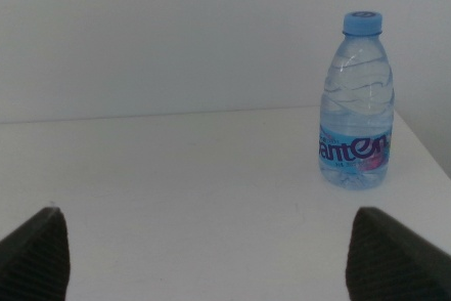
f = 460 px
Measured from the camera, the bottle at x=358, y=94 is 41.5 cm away.
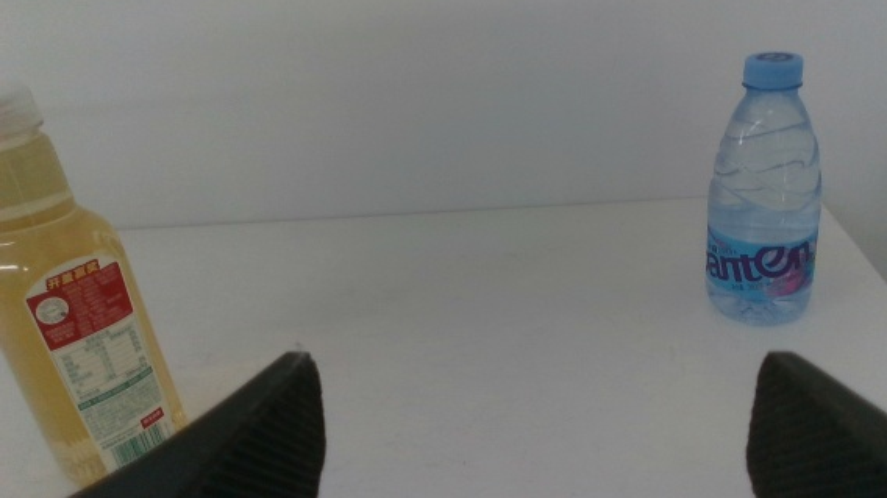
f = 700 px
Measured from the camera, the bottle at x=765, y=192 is 41.6 cm away.
